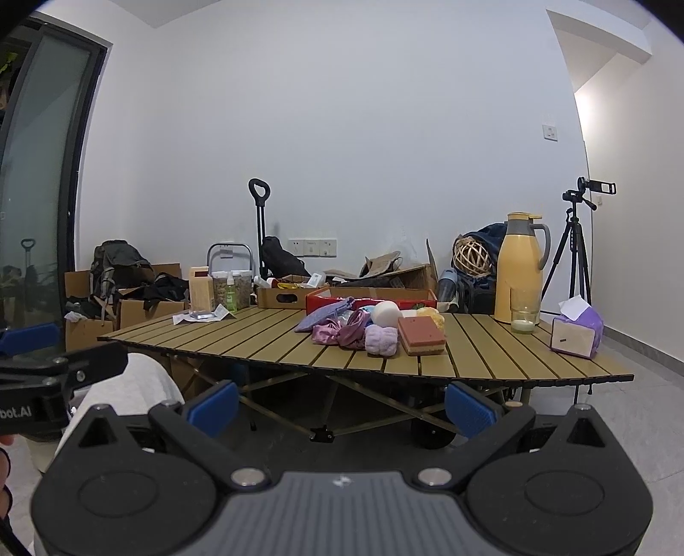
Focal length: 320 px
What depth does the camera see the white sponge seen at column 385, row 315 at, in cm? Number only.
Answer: 61.9
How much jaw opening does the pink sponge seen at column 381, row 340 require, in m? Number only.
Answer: 0.055
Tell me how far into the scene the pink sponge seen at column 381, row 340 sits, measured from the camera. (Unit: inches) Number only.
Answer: 21.3
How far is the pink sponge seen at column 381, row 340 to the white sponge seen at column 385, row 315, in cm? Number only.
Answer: 9.0
